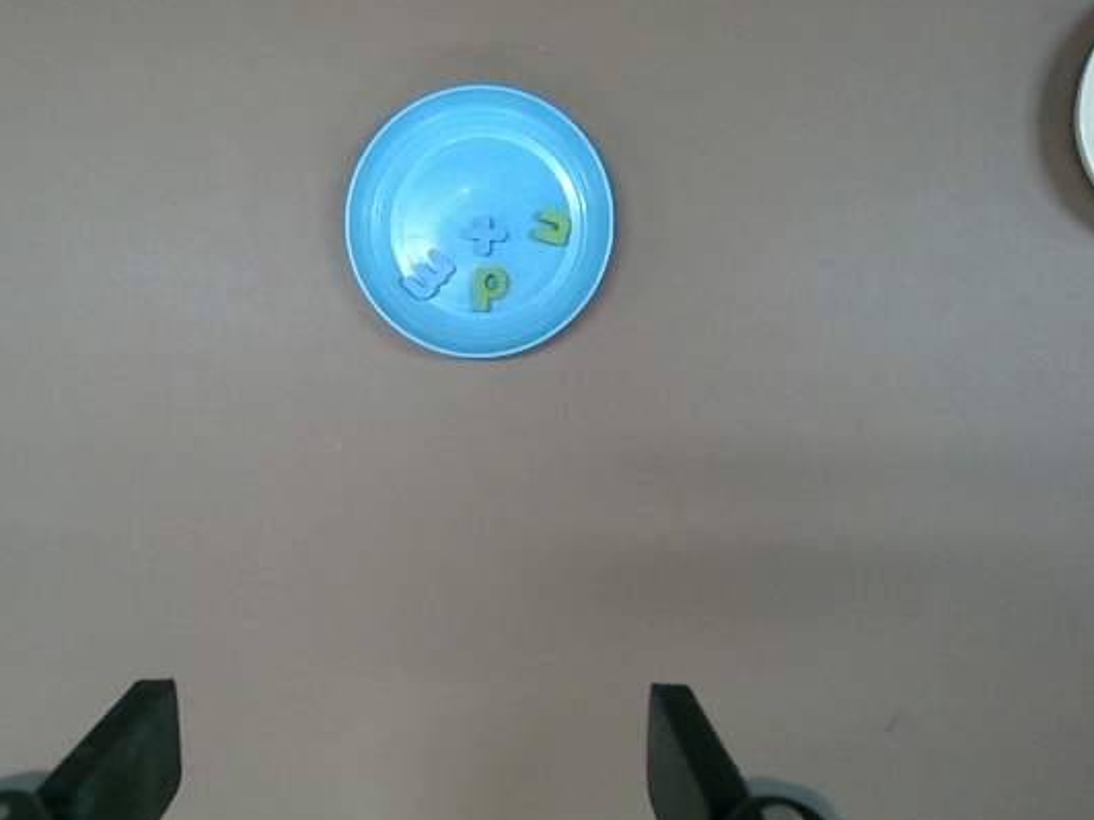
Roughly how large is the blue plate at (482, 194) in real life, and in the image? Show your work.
Physical size ≈ 19.8 cm
Opposite edges: (479, 87), (479, 356)
Size in pixels = 356 - 87 = 269 px
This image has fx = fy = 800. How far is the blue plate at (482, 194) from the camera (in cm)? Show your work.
Distance = focal length × physical size / size in pixels = 800 × 19.8 / 269 = 58.9 cm
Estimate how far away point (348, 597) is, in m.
0.645
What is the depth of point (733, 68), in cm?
59.8
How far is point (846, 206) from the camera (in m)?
0.604
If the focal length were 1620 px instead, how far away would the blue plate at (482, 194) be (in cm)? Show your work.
Distance = focal length × physical size / size in pixels = 1620 × 19.8 / 269 = 119.2 cm
